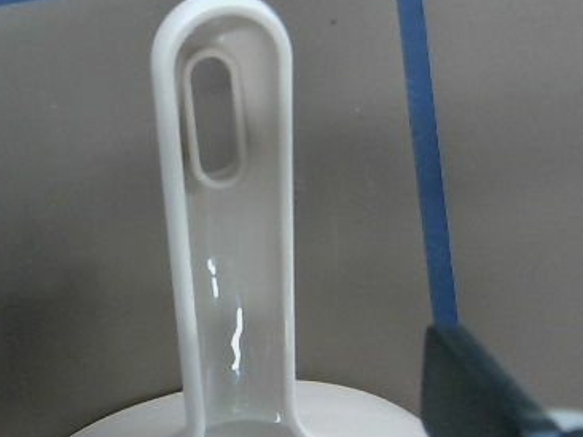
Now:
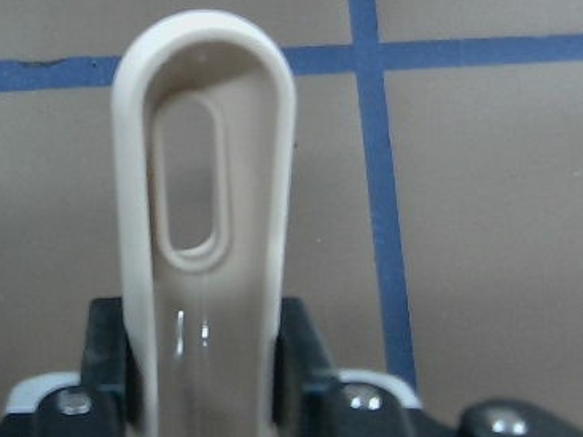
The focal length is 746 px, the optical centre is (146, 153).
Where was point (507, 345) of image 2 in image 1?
[535, 188]
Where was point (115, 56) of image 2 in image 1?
out of view
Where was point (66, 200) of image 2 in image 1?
[125, 92]
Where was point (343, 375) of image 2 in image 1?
on the gripper
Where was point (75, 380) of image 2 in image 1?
on the gripper
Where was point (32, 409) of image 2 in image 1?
on the gripper
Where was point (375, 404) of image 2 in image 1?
on the gripper
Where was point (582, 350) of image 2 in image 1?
out of view
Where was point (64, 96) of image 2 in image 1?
out of view
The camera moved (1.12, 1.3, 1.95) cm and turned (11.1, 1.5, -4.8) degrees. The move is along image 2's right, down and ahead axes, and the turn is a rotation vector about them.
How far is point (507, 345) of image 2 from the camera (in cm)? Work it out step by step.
Same point in image 1: (535, 188)
Lens distortion: small
With the camera's turn undone = (535, 188) rotated by (-11.1, -1.5, 4.8) degrees = (512, 367)
Disparity in y = 367 − 345 = 22 px
Pixels from centre = 367 − 153 = 214 px
Depth = (focal length × move down − pixels from centre × move ahead) ÷ disparity = (746 × 1.3 − 214 × 1.95) ÷ 22 = (969.8 − 417.3) ÷ 22 = 552.5 ÷ 22 = 25.1 cm
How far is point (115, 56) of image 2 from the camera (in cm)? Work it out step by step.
Same point in image 1: out of view, so can't triangulate
Depth by eye ≈ 24.3 cm
